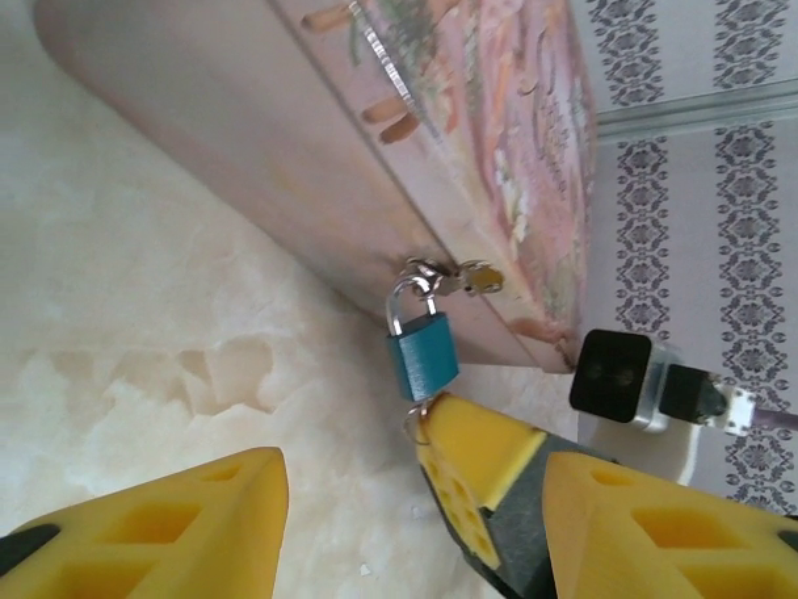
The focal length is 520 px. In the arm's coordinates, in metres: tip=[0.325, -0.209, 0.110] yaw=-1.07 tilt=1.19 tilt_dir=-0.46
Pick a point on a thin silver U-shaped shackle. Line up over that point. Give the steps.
Thin silver U-shaped shackle: pixel (393, 304)
Where the gripper would land: (97, 432)
Error right in the image ~ 0.071 m
Error up in the image ~ 0.038 m
Image right, in the arm's axes = (cos(yaw), sin(yaw)) = (cos(-1.07), sin(-1.07)) = (0.480, -0.877)
Image up, in the arm's axes = (-sin(yaw), cos(yaw)) = (0.877, 0.480)
Move = error right * image right + error up * image up = 0.071 * (0.480, -0.877) + 0.038 * (0.877, 0.480) = (0.067, -0.044) m
Target = tip + move = (0.325, -0.209) + (0.067, -0.044) = (0.392, -0.253) m
Distance to move = sqrt(0.067**2 + (-0.044)**2) = 0.080 m
Lined up before moving (within 0.02 m)? 0.080 >= 0.02, so no
